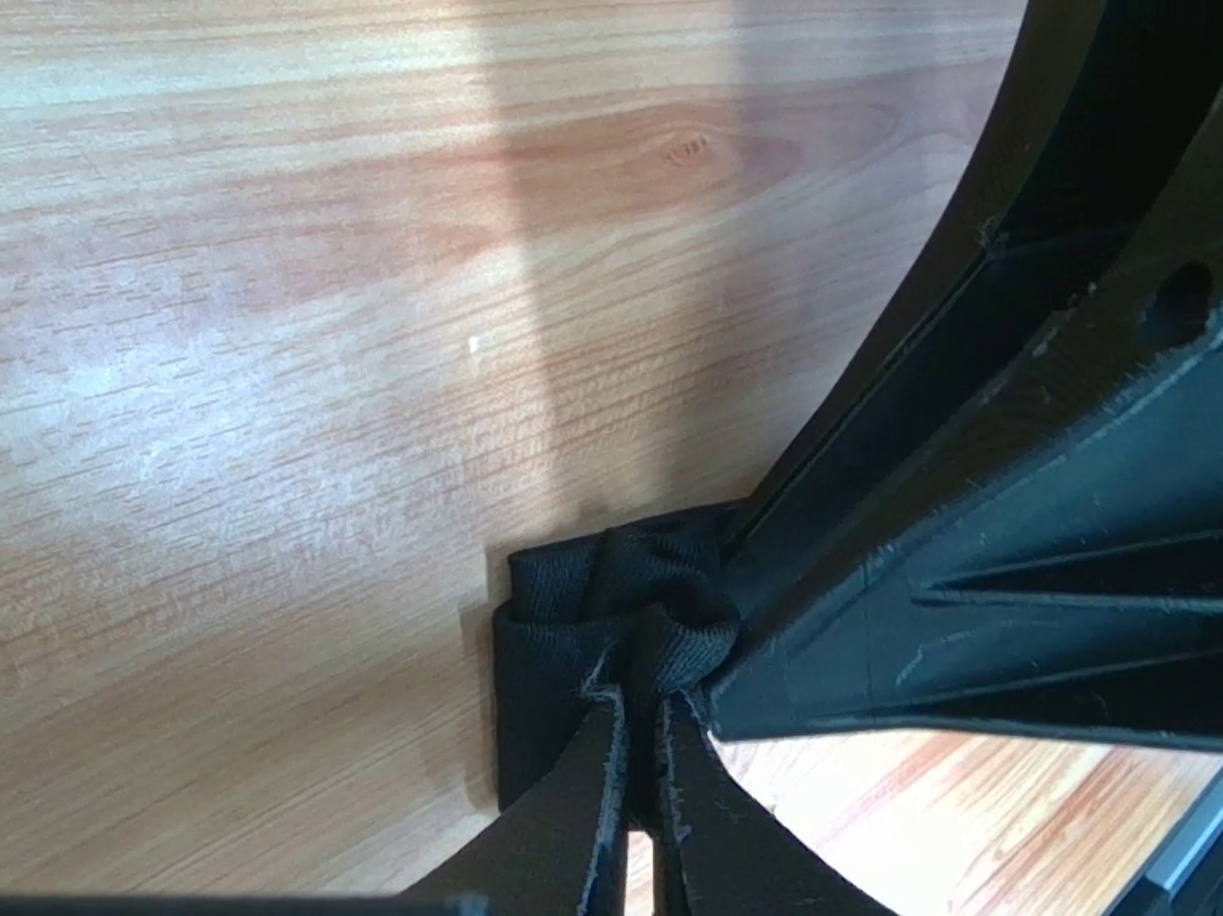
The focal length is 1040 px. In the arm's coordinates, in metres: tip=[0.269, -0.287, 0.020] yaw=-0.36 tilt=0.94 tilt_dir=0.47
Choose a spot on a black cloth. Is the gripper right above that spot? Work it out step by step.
Black cloth: pixel (620, 616)
Spot straight below the gripper: (572, 685)
Gap right in the picture: about -0.002 m
Gap up in the picture: about 0.014 m
Picture right, in the arm's axes = (cos(yaw), sin(yaw)) = (cos(-0.36), sin(-0.36)) = (0.936, -0.352)
Picture up, in the arm's axes = (-sin(yaw), cos(yaw)) = (0.352, 0.936)
Move = gap right * picture right + gap up * picture up = -0.002 * (0.936, -0.352) + 0.014 * (0.352, 0.936) = (0.003, 0.014) m
Target = tip + move = (0.269, -0.287) + (0.003, 0.014) = (0.272, -0.273) m
Distance to move = sqrt(0.003^2 + 0.014^2) = 0.014 m
Lined up (within 0.02 m)? 0.014 < 0.02, so yes
